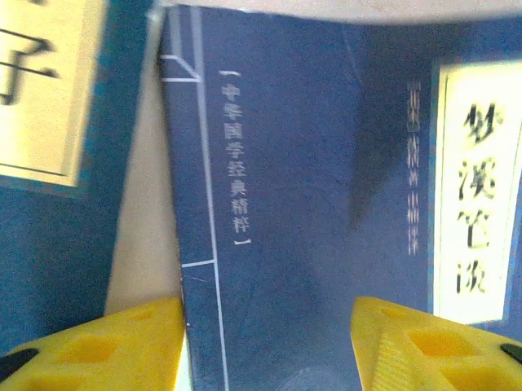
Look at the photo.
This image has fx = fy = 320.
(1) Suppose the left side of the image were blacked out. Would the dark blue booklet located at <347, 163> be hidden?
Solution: no
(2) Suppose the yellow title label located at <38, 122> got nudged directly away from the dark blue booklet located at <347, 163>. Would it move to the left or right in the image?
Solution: left
